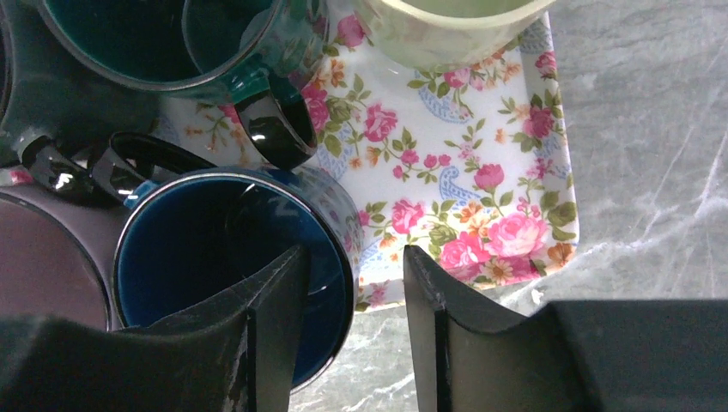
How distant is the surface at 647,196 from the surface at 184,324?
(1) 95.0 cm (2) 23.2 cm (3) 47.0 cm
(2) 23.2 cm
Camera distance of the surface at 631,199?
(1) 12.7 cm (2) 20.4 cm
(2) 20.4 cm
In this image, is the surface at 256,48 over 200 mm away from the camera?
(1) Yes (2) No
(2) No
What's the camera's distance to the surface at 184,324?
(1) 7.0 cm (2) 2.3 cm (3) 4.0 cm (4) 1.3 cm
(1) 7.0 cm
